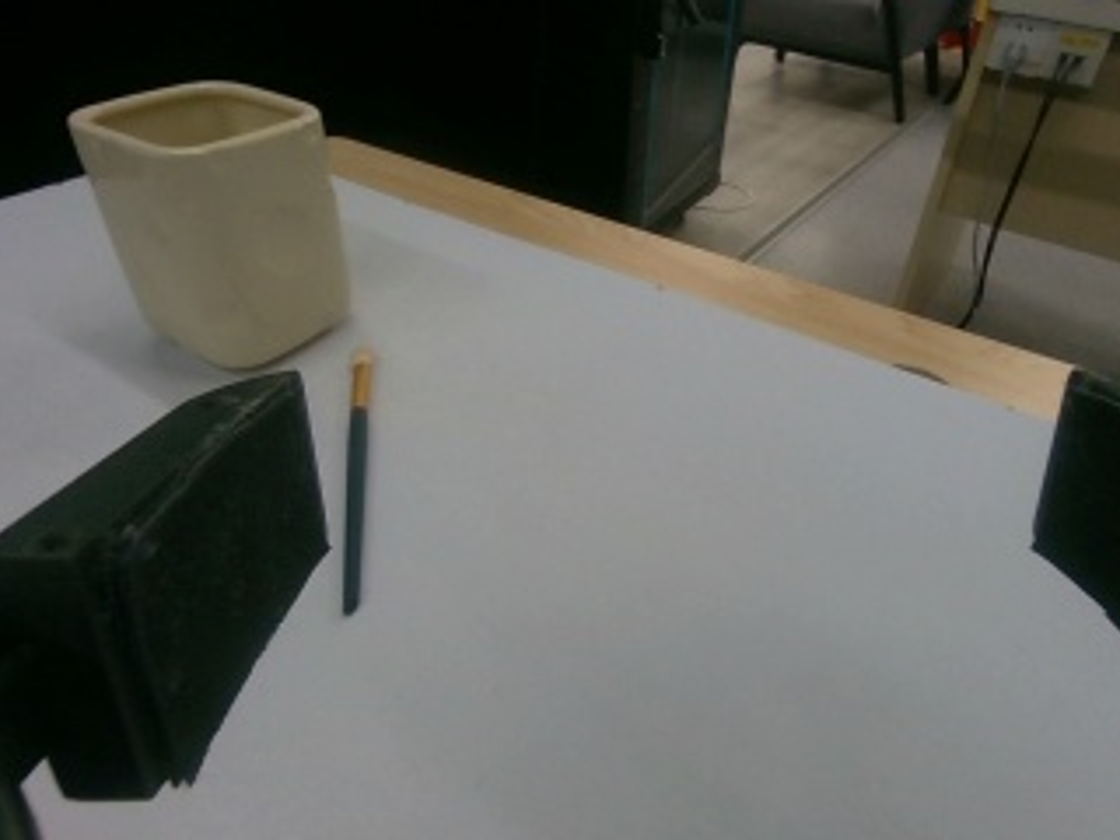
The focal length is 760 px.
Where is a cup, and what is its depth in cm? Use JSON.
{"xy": [201, 152], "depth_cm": 29.4}
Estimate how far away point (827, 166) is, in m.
2.723
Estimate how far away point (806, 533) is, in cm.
30.2
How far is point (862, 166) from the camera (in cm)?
274.0
